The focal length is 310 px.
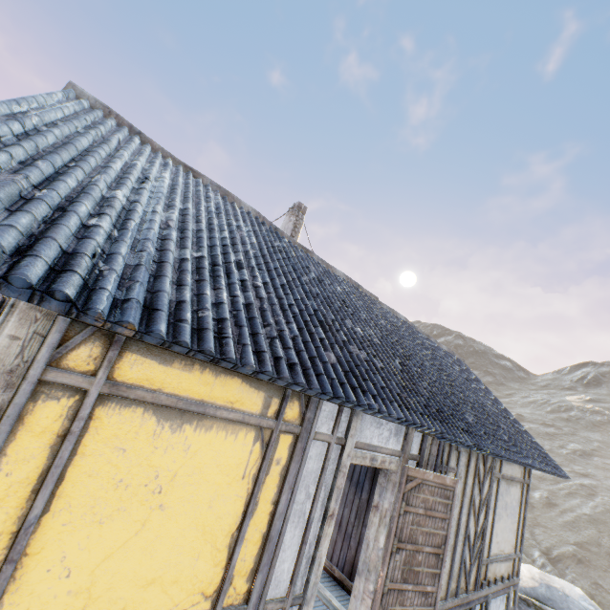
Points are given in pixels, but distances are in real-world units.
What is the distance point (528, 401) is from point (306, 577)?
9014cm

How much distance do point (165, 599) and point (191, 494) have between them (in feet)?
2.76

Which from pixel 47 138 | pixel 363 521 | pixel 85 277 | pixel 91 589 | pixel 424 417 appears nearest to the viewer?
pixel 85 277

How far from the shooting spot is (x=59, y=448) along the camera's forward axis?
7.22ft

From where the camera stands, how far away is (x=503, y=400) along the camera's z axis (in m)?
76.2

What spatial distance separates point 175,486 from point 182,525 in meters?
0.37

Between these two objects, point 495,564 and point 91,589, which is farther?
point 495,564

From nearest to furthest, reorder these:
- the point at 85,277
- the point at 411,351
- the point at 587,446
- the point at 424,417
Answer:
1. the point at 85,277
2. the point at 424,417
3. the point at 411,351
4. the point at 587,446

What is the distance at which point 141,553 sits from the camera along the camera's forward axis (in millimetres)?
2533

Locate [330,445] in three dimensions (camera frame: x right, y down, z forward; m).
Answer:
(0.32, 1.75, 3.82)

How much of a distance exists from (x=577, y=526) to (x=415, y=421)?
43.0 metres

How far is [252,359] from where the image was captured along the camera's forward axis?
2484 millimetres

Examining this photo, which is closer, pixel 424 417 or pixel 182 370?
pixel 182 370

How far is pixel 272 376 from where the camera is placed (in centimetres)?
260

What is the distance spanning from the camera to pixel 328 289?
19.9 ft

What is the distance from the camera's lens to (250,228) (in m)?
5.64

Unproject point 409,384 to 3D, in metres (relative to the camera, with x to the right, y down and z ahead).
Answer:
(1.71, 1.31, 5.00)

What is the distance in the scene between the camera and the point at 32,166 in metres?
2.43

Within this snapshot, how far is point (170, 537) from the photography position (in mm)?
2673

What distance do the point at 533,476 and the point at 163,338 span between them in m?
54.5

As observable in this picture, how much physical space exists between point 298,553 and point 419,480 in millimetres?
2203

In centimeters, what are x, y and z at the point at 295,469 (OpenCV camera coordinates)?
(-10, 188, 348)
